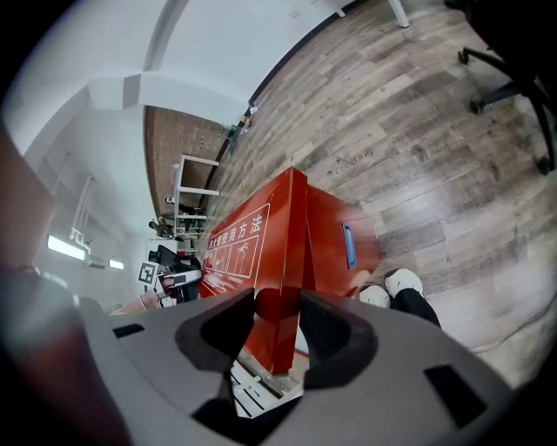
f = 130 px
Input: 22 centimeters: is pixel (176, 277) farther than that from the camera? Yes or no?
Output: Yes
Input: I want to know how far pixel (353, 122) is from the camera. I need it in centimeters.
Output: Roughly 53.4 centimeters
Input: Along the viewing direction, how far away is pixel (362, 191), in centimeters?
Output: Roughly 53.0 centimeters
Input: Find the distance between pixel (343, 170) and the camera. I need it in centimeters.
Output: Roughly 60.0 centimeters
